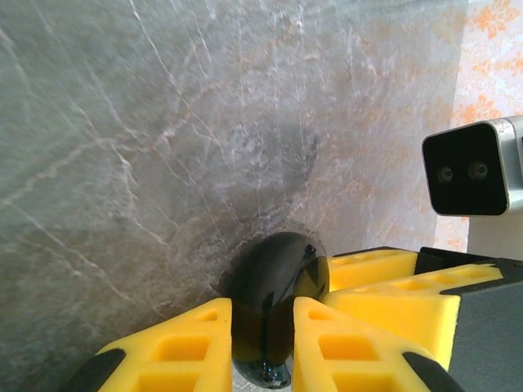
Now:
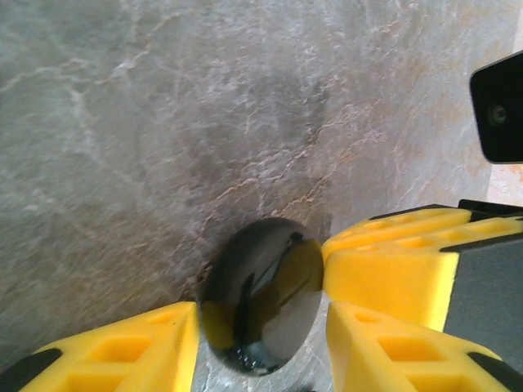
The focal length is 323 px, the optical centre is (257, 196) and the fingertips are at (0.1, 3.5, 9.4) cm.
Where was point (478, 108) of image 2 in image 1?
[429, 167]
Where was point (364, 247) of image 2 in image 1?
[361, 288]
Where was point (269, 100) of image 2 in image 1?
[277, 159]
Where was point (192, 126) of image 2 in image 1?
[216, 187]
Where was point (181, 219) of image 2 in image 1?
[201, 274]
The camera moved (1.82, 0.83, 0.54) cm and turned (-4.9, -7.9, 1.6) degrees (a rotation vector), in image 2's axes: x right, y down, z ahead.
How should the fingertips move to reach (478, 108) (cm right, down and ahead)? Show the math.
Match in image 1: (429, 167)
Lens distortion: small
Corrected for the turn = (429, 167) rotated by (4.9, 7.9, -1.6) degrees = (492, 129)
Disparity in y = 129 - 108 = 21 px
Pixels from centre = 129 - 196 = -67 px
Depth = (focal length * move down - pixels from centre * move ahead) / disparity = (323 * 0.83 - (-67) * 0.54) / 21 = (268.09 - (-36.18)) / 21 = 304.27 / 21 = 14.5 cm
Right of the camera ≈ 10.1 cm
Down from the camera ≈ -4.0 cm
From the fingertips = (right, down, depth) - fingertips = (10.1, -4.0, 14.5) - (0.1, 3.5, 9.4) = (10.0, -7.5, 5.1) cm
Between the fingers? no
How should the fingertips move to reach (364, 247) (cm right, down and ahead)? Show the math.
Match in image 1: (361, 288)
Lens distortion: small
Corrected for the turn = (361, 288) rotated by (4.9, 7.9, -1.6) degrees = (412, 259)
Disparity in x = 412 - 364 = 48 px
Pixels from centre = 412 - 257 = 155 px
Depth = (focal length * move right - pixels from centre * move ahead) / disparity = (323 * 1.82 - 155 * 0.54) / 48 = (587.86 - 83.7) / 48 = 504.16 / 48 = 10.5 cm
Right of the camera = (x - centre x) * depth / focal length = (364 - 257) * 10.5 / 323 = 3.5 cm
Down from the camera = (y - centre y) * depth / focal length = (247 - 196) * 10.5 / 323 = 1.7 cm
From the fingertips = (right, down, depth) - fingertips = (3.5, 1.7, 10.5) - (0.1, 3.5, 9.4) = (3.4, -1.8, 1.1) cm
Between the fingers? no
